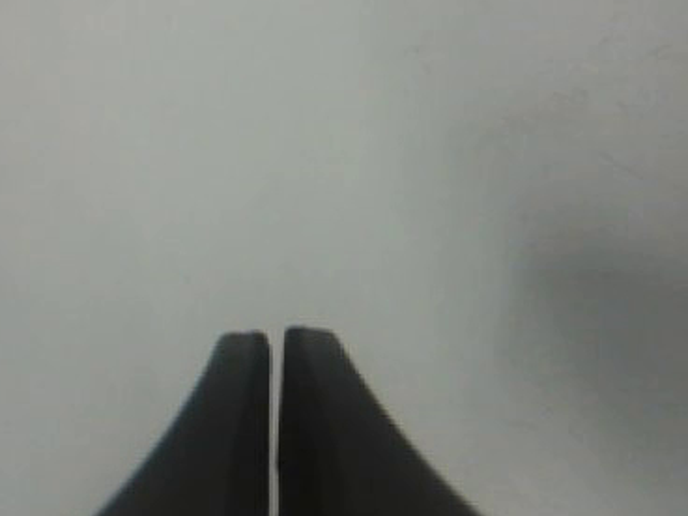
point [129, 283] camera range	22cm
depth reading for point [242, 365]	11cm
point [520, 120] distance from lens	18cm
point [571, 88] camera range	18cm
point [402, 210] camera distance	20cm
viewer distance to point [485, 126]	19cm
point [466, 279] depth value	19cm
